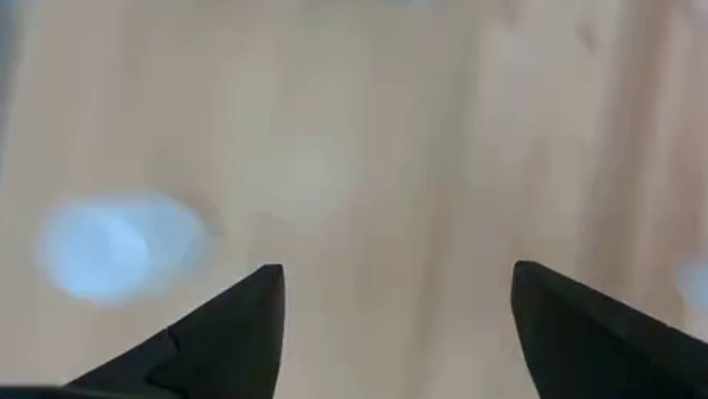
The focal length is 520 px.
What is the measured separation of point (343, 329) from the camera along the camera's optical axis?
359mm

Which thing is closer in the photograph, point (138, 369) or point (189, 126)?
point (138, 369)

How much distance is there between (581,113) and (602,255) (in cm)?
9.9

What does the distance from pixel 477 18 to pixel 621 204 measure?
16.3 centimetres

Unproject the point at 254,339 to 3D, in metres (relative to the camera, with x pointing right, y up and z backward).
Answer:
(-0.016, -0.022, -0.082)

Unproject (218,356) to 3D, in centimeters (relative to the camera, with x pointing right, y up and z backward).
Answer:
(-1.8, -2.1, -6.8)

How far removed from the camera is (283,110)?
0.699 feet

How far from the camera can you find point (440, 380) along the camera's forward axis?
358 mm

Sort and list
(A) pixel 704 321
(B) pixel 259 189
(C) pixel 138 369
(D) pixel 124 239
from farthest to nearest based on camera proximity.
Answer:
1. (A) pixel 704 321
2. (B) pixel 259 189
3. (D) pixel 124 239
4. (C) pixel 138 369

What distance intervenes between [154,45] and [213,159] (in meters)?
0.054

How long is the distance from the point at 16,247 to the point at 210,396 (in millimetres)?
195

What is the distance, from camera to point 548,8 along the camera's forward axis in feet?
1.170

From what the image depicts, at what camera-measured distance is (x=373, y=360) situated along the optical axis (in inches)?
14.14

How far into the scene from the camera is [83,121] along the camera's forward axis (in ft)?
0.705

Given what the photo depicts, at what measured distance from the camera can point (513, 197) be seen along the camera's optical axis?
0.357 metres

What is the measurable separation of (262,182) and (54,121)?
9.2 centimetres

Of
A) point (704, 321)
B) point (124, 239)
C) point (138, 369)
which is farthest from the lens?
point (704, 321)

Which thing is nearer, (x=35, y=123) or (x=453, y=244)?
(x=35, y=123)

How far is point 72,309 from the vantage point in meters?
0.215

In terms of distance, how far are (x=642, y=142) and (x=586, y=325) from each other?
1.072 ft

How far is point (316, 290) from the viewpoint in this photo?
21.3 centimetres

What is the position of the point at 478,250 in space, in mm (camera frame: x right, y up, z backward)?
(86, -35, -357)

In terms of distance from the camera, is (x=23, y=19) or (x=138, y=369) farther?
(x=23, y=19)
